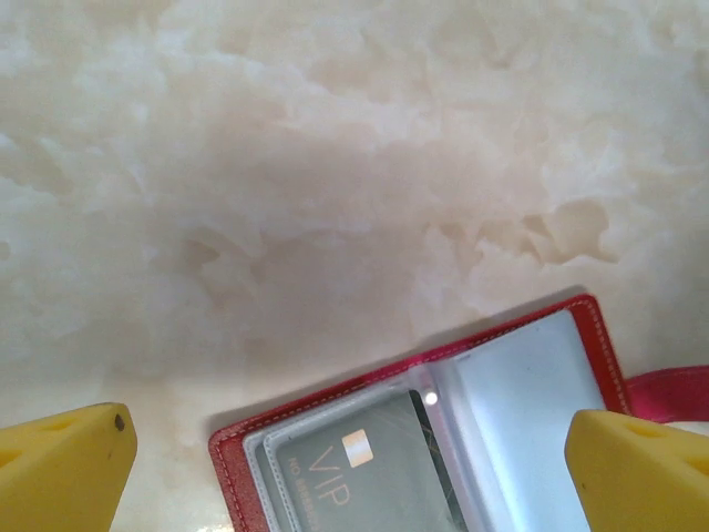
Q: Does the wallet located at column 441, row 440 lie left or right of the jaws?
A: Right.
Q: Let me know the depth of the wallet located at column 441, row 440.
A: 15.6 cm.
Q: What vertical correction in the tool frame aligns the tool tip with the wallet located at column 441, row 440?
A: 5.2 cm down.
